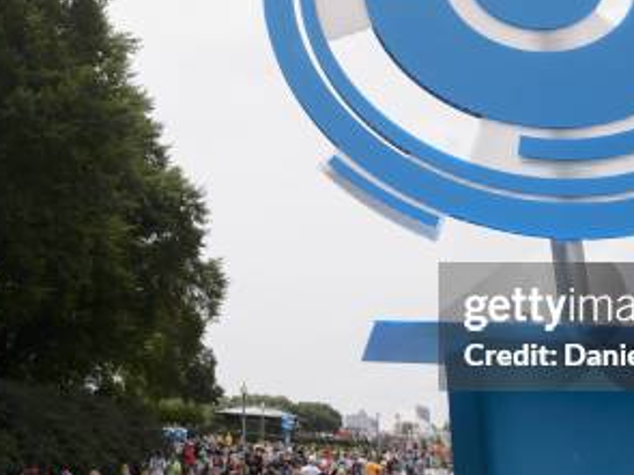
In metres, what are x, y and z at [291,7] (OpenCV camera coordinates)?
(-0.23, -2.06, 7.27)

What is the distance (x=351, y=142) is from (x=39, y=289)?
1696 centimetres

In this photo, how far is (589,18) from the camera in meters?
6.98

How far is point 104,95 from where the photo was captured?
21.3m

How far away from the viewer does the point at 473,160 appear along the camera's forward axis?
22.2 feet

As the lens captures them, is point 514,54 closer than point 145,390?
Yes

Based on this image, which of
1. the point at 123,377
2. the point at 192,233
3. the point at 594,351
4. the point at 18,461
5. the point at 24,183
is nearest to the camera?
the point at 594,351

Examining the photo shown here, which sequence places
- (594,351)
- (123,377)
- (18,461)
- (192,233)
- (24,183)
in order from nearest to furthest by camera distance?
(594,351) < (24,183) < (18,461) < (192,233) < (123,377)

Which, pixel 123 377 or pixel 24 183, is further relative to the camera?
pixel 123 377

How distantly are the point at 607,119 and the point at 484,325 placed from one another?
197cm

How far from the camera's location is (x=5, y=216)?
19198 mm

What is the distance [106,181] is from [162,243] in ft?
30.4

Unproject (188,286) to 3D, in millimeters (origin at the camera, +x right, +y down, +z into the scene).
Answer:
(-5100, 1926, 32956)

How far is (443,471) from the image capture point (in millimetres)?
37988

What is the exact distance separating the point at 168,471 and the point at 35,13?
1262 cm

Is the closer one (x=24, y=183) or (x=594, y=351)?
(x=594, y=351)

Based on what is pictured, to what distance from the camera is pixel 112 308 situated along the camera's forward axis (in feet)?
92.6

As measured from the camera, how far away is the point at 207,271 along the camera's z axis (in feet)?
114

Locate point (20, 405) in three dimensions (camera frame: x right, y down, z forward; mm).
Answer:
(-8550, 4804, 24244)

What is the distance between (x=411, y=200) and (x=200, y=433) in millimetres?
73347

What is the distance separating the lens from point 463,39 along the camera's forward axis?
695cm

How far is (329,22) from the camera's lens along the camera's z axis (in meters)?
7.30

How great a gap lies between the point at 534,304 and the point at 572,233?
0.67m
